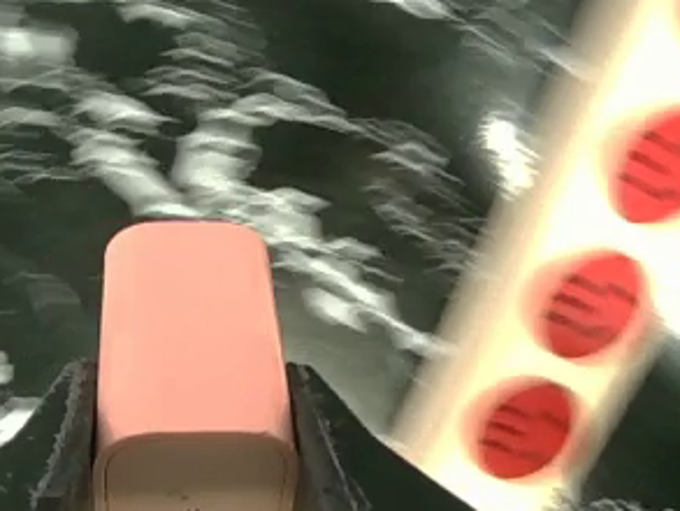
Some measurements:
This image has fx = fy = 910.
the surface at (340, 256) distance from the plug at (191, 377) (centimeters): 20.3
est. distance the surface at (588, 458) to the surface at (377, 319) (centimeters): 8.8
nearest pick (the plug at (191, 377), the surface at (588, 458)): plug at (191, 377)
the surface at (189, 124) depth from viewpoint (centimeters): 32.1
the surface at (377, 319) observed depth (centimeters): 32.9
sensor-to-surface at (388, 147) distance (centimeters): 31.4
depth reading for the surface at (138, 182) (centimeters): 32.7
